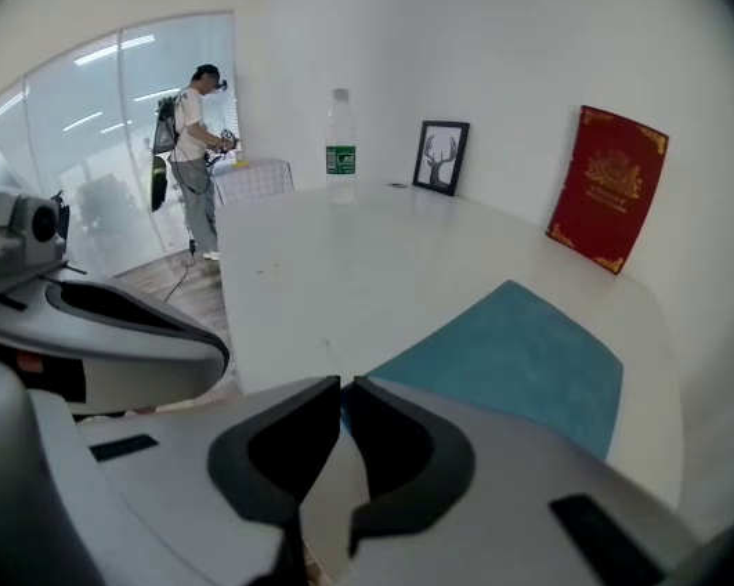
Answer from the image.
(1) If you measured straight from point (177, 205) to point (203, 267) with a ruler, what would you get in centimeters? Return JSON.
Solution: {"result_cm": 81.5}
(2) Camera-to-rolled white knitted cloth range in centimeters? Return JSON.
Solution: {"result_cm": null}
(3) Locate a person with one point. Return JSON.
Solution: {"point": [196, 151]}
